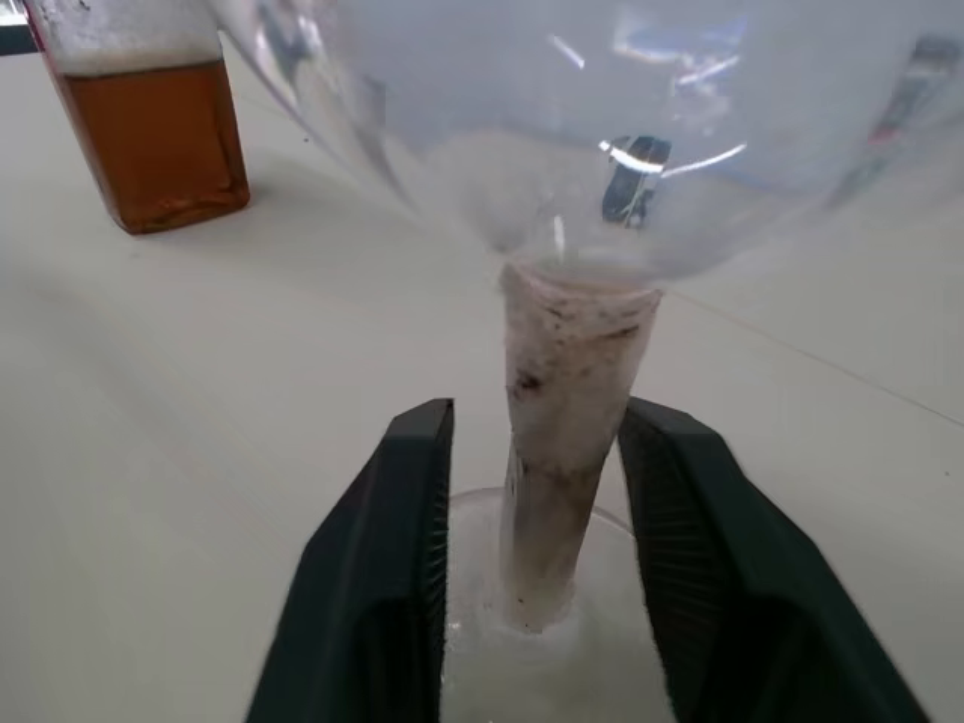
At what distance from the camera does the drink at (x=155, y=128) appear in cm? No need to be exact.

Roughly 24cm from the viewpoint.

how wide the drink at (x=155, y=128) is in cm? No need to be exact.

I'd put it at 6cm.

